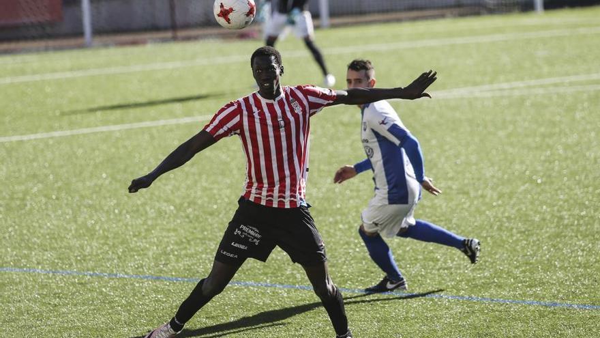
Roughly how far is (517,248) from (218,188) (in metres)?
5.62

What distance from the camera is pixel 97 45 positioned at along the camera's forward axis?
4831cm

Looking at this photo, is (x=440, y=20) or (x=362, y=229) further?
(x=440, y=20)

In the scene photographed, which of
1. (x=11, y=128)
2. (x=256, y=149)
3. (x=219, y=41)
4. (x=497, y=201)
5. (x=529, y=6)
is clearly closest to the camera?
(x=256, y=149)

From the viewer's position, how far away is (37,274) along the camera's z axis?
15398 mm

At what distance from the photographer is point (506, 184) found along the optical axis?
66.4 ft

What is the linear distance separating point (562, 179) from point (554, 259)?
16.5 feet

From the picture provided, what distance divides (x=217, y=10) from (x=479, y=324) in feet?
12.8

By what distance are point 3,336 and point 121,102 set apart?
18877 mm

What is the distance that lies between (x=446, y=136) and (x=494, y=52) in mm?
13975

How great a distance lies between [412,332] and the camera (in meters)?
12.6

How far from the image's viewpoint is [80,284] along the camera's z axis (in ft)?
48.9

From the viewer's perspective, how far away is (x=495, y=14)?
5584 centimetres

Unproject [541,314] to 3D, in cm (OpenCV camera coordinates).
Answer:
(169, 102, 1292)

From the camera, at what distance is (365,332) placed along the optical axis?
12.6 metres

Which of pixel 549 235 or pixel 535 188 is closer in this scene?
pixel 549 235

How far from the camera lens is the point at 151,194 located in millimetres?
20578

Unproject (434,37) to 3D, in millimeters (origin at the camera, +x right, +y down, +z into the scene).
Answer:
(3243, -3153, 44469)

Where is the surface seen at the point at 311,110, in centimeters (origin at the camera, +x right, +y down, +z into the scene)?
(7, -36, 1159)

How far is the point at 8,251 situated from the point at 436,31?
3135 cm

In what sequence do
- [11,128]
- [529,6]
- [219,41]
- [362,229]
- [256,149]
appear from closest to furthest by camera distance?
[256,149] → [362,229] → [11,128] → [219,41] → [529,6]

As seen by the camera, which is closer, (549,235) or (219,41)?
(549,235)

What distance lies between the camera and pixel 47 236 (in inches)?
697
